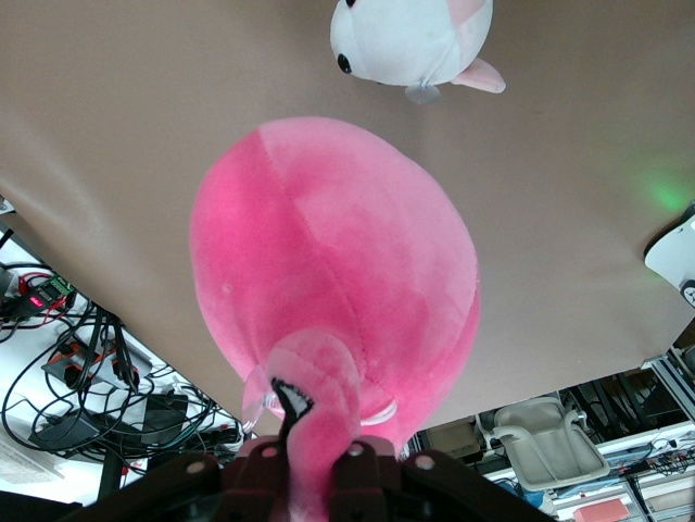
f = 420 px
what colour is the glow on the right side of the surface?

green

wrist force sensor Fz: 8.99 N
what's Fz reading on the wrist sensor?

The wrist force sensor reads 8.99 N on Fz.

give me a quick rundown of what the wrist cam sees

A big pink plush toy is at the dark gripper jaws, over a plain brownish-grey surface. A white plush with pink parts lies at the top edge, and a tangle of black cables and electronics is on the left. There's an empty light-coloured chair at the lower right.

Which lies at a shorter distance from the camera: the point at (406, 37) or the surface at (164, 349)?

The point at (406, 37), I think.

What's the camera depth reading for the surface at (566, 168)? No need to be exact.

It's about 24 inches away.

Would you say the pink toy at (336, 272) lies more than 4 inches from where the camera is?

Yep.

